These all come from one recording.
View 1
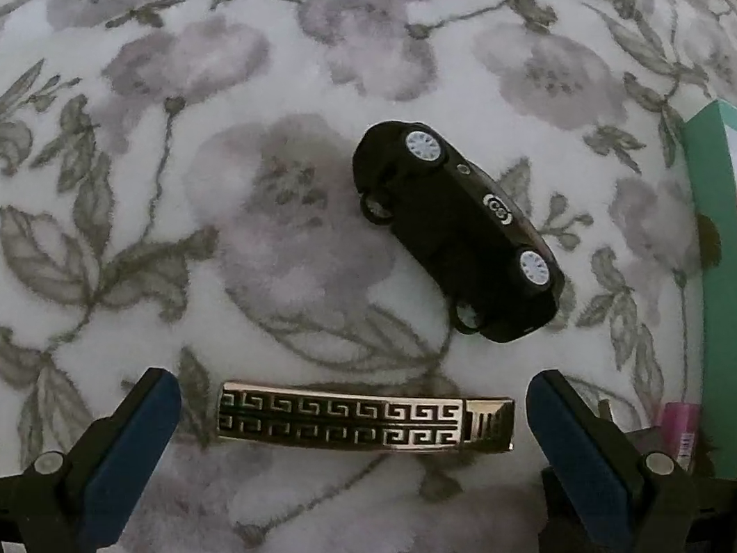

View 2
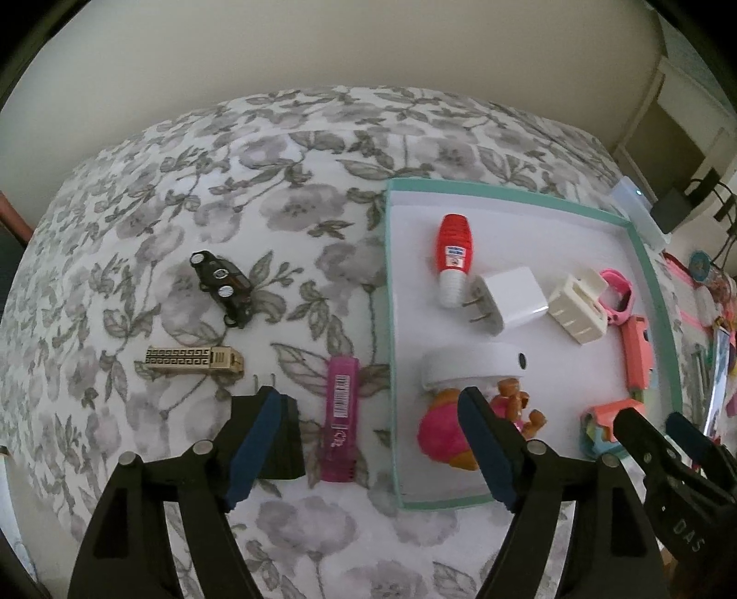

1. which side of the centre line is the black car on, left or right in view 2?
Left.
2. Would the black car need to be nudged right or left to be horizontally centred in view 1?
Left.
